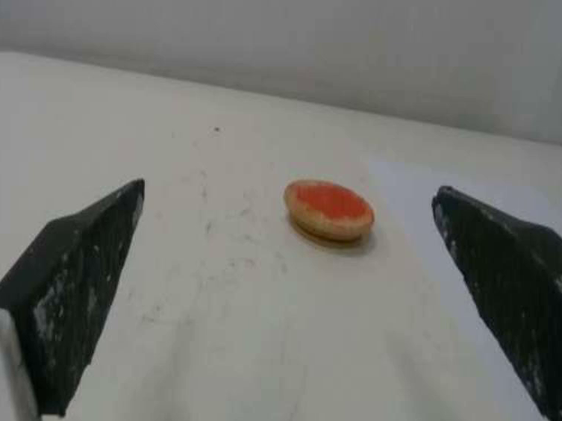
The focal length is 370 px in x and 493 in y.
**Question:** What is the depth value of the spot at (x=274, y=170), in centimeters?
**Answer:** 37.2

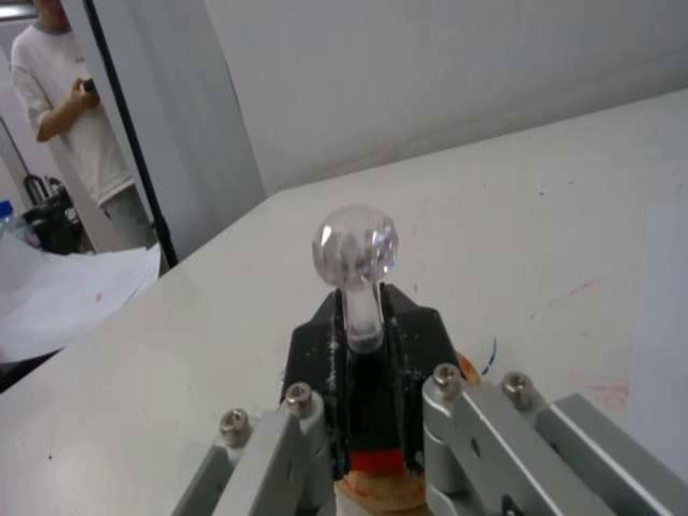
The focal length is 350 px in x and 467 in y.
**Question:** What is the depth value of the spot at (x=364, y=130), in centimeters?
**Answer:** 55.2

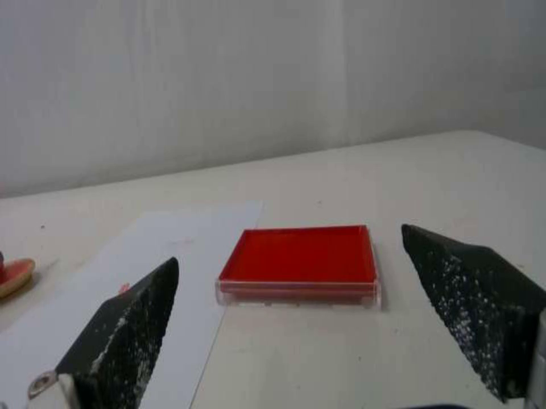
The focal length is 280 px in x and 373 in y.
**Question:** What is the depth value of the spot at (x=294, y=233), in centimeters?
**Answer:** 34.4

